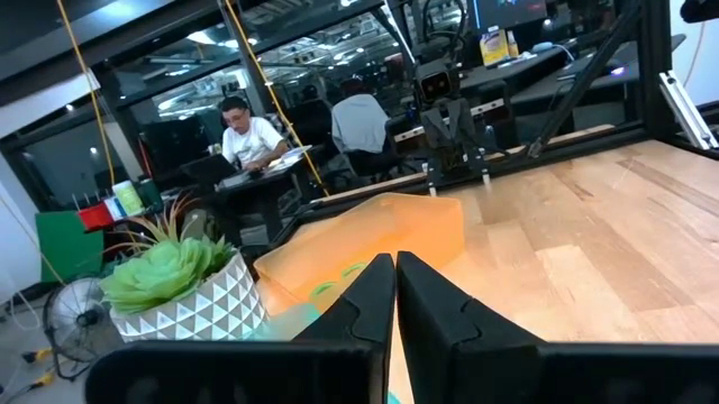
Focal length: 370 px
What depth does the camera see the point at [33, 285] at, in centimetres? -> Maybe 382.8 cm.
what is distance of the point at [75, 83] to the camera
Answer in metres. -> 3.815 m from the camera.
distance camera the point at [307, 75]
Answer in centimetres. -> About 359.2 cm.
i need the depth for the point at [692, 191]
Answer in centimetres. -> Roughly 45.1 cm.
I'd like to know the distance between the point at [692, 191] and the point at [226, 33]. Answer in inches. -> Estimated: 160.8 in.
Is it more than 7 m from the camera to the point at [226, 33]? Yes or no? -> No
